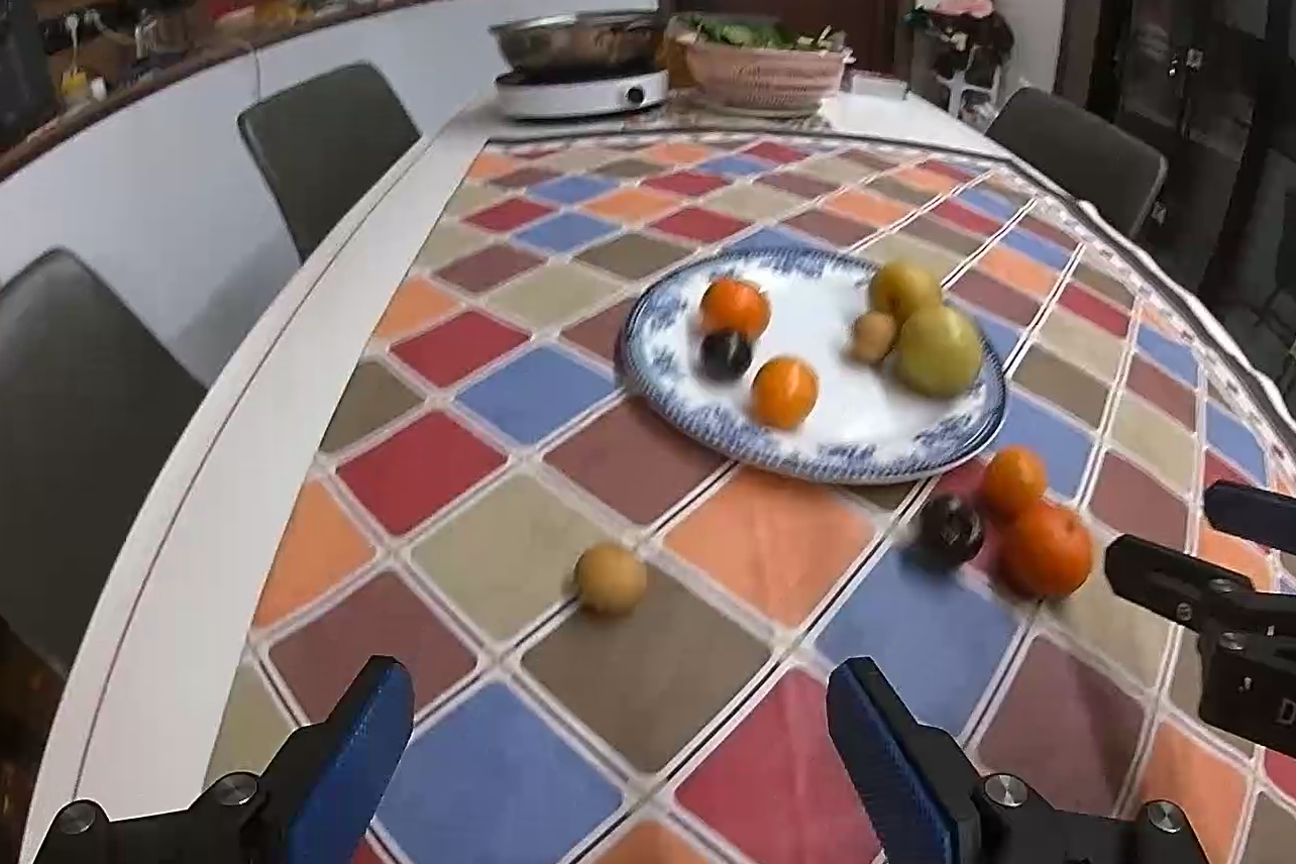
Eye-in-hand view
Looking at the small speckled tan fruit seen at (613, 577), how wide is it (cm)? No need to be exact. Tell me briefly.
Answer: Looks like 3 cm.
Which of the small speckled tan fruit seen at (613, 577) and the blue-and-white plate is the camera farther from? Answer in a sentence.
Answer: The blue-and-white plate is further away.
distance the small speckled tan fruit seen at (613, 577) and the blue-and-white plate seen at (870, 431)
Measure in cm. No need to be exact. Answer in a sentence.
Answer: I get 15 cm.
